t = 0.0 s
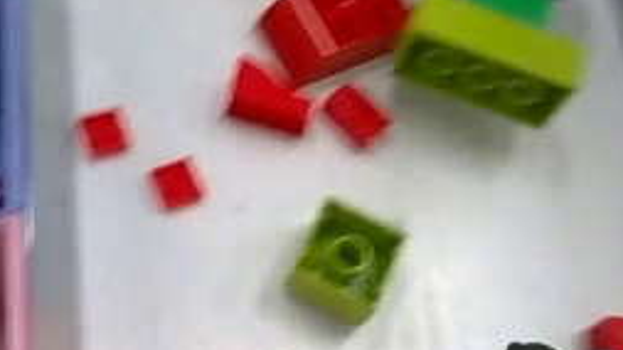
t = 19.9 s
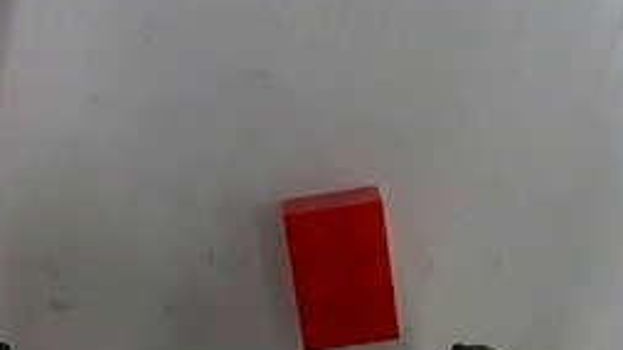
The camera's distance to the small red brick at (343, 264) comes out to 15.5 cm.
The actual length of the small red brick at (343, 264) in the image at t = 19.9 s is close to 2.5 cm.
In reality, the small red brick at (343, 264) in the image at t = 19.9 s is 1.6 cm wide.
